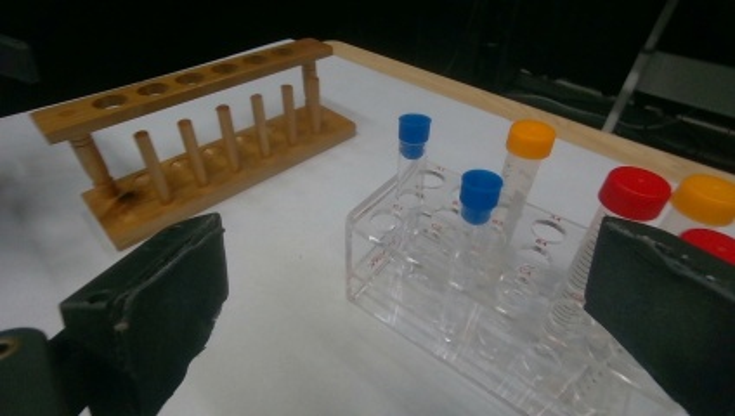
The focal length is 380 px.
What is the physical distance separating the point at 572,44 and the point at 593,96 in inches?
11.49

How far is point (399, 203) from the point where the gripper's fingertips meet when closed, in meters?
0.100

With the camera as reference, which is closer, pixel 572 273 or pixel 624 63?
pixel 572 273

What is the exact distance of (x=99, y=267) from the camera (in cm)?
25.8

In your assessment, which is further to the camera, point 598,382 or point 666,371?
point 598,382

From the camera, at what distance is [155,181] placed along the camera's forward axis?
27.3 cm

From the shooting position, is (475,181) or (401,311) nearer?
(475,181)

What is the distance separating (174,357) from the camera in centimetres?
6.5

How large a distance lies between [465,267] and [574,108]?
1.987 m

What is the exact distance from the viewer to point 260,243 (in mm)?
280

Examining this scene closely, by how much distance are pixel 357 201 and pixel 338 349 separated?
134 mm

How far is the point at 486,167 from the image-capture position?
365 mm

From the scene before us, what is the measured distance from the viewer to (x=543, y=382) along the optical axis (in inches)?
7.00

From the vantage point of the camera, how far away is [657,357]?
70mm

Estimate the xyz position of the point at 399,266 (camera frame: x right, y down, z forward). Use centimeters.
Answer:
(1.7, 3.0, 19.3)

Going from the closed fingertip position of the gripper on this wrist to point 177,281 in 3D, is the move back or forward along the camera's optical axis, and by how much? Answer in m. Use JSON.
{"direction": "back", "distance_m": 0.047}

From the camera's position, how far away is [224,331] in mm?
225

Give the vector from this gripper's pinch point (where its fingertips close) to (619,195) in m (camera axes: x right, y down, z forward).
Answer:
(0.083, -0.011, 0.024)

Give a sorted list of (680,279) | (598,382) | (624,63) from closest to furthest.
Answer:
(680,279) < (598,382) < (624,63)

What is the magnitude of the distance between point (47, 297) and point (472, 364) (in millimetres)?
266

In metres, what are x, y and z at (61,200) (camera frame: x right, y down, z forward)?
(-0.253, -0.006, 0.310)

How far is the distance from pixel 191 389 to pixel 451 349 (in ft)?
0.466

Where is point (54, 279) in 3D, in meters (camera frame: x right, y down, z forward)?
(-0.208, 0.048, 0.249)

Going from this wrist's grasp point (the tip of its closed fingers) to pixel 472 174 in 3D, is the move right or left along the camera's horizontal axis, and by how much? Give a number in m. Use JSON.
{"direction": "right", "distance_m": 0.035}

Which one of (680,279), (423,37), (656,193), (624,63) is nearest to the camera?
(680,279)

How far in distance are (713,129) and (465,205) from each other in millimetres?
2205

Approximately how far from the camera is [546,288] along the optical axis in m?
0.173
